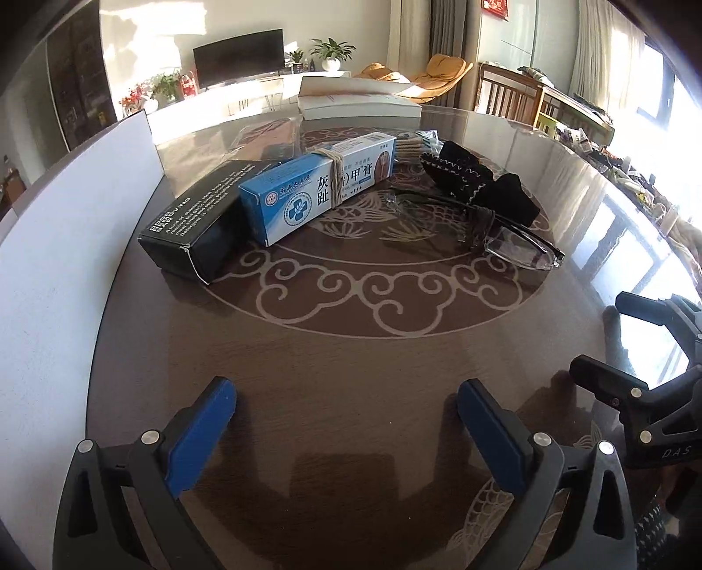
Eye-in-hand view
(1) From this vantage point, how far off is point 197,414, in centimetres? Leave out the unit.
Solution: 7.8
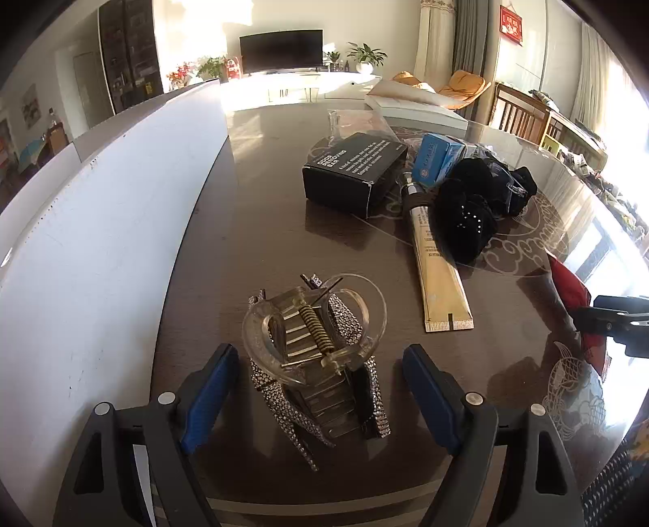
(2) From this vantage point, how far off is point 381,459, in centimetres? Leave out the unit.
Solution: 8.8
